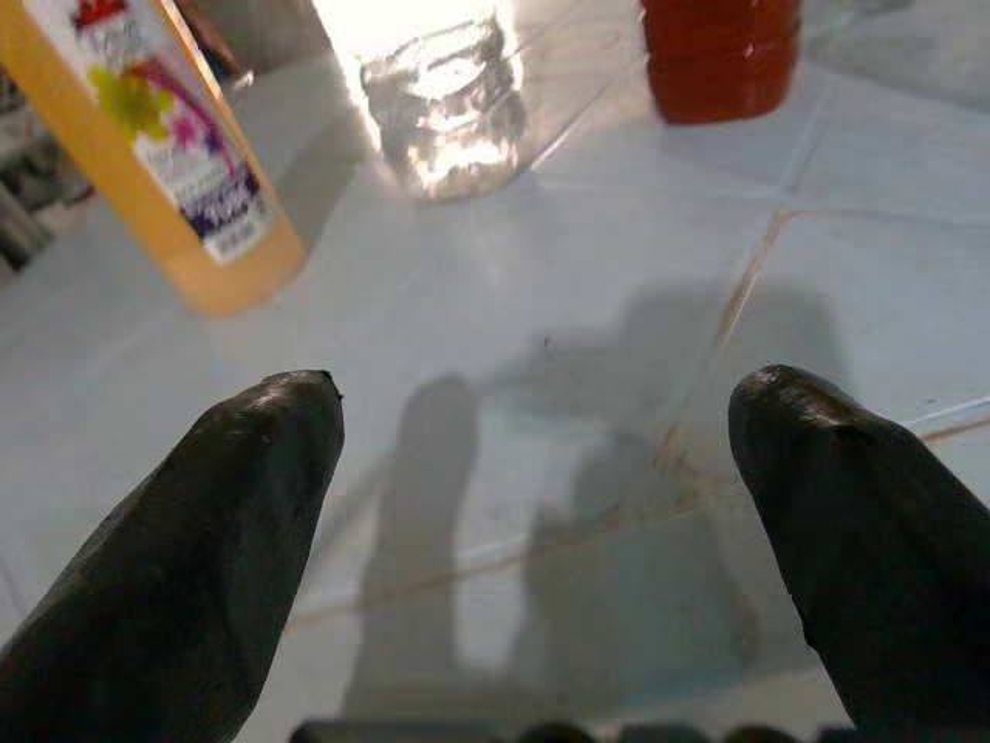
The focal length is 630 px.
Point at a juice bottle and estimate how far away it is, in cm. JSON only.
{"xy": [115, 73], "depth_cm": 18.6}
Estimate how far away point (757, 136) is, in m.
0.230
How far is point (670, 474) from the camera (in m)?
0.130
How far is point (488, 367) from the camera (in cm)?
17.3
